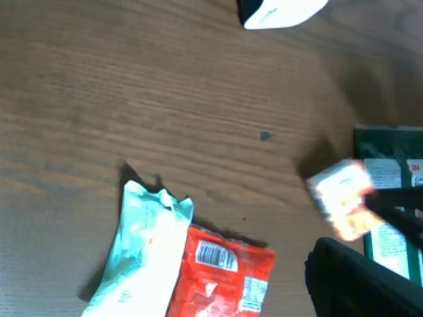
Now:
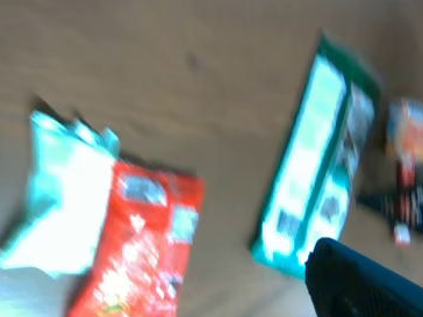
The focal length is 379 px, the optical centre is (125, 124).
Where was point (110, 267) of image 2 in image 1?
out of view
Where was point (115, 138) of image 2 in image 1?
[191, 204]
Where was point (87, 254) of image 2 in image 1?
[160, 314]
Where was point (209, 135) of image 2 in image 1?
[279, 205]
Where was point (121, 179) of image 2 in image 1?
[195, 243]
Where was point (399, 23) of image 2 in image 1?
out of view
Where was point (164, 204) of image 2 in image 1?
[235, 272]
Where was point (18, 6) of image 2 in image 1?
[113, 84]
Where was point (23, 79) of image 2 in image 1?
[114, 147]
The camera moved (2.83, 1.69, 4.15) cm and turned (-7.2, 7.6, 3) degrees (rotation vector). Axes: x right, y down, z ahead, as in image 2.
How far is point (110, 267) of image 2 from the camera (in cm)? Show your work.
Match in image 1: out of view, so can't triangulate
Estimated depth ~ 33.4 cm
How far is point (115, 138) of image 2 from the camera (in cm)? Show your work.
Match in image 1: (191, 204)
Lens distortion: small
Corrected for the turn = (191, 204) rotated by (7.2, -7.6, -3) degrees = (142, 152)
Shift in x = 142 - 115 = 27 px
Pixels from centre = 142 - 125 = 17 px
Depth = (focal length * move right - pixels from centre * move ahead) / shift = (379 * 2.83 - 17 * 4.15) / 27 = (1072.57 - 70.55) / 27 = 1002.02 / 27 = 37.1 cm
